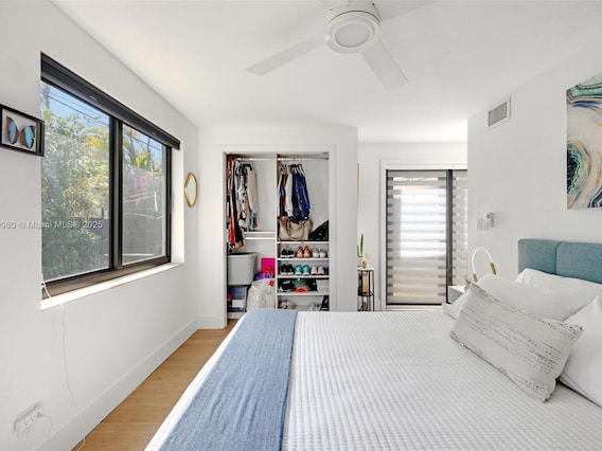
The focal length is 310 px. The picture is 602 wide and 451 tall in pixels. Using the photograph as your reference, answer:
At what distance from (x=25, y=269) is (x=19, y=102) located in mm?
760

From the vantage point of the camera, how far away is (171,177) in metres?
3.27

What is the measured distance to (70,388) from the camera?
5.60 feet

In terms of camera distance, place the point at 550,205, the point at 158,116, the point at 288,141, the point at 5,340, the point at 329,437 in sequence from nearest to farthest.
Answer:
the point at 329,437 < the point at 5,340 < the point at 550,205 < the point at 158,116 < the point at 288,141

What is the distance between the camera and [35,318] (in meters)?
1.50

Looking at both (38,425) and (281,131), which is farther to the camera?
(281,131)

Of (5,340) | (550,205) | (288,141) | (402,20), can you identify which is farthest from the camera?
(288,141)

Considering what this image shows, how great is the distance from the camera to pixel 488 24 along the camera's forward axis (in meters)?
1.69

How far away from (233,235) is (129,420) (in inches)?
85.1

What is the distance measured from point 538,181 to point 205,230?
3.18 m

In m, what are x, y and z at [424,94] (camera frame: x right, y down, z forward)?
(1.04, -1.11, 2.63)

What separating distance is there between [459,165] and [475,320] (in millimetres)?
3357

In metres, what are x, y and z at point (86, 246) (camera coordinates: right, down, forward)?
(-1.38, 0.13, 2.04)

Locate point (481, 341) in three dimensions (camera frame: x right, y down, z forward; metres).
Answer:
(0.82, 0.52, 1.40)

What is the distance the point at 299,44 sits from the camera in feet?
5.05

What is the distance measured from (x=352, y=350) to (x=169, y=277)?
2074 mm

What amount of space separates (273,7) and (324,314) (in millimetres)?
1832

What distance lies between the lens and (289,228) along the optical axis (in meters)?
3.93

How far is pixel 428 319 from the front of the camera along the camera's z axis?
79.0 inches

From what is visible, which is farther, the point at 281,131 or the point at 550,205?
the point at 281,131

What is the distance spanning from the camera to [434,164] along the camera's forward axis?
14.1 feet

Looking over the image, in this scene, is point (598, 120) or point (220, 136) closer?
point (598, 120)

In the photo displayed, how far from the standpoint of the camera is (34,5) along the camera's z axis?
1516 millimetres
